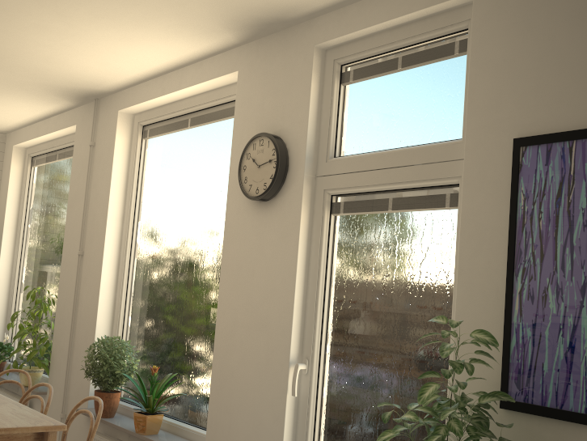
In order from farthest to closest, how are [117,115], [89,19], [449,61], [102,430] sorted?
[117,115] → [102,430] → [89,19] → [449,61]

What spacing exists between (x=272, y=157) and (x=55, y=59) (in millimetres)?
1942

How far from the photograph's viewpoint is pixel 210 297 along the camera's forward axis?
447cm

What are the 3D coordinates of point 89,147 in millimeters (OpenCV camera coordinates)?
(-1642, -585, 5750)

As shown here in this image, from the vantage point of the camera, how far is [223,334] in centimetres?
401

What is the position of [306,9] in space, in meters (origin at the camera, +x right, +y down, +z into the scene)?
(0.07, -1.07, 3.65)

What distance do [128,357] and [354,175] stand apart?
94.8 inches

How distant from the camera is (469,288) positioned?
110 inches

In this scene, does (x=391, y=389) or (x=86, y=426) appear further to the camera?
(x=86, y=426)

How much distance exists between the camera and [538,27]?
8.93 ft

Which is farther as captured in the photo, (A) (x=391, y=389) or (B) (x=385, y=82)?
(B) (x=385, y=82)

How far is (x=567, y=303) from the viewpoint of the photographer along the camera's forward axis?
2.46 metres

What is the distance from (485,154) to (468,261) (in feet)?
1.39

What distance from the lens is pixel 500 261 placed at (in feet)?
8.88

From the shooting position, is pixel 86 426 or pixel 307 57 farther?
pixel 86 426

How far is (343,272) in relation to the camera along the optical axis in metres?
3.51

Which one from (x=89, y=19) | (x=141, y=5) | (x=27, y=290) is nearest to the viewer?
(x=141, y=5)

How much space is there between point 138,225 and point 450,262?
9.59 ft

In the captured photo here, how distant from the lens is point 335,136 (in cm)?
368

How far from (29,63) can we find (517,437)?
3976mm

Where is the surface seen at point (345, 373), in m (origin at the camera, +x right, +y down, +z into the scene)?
(0.25, 0.73, 3.41)

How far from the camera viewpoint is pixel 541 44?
2702 millimetres

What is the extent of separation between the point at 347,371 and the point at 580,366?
125cm
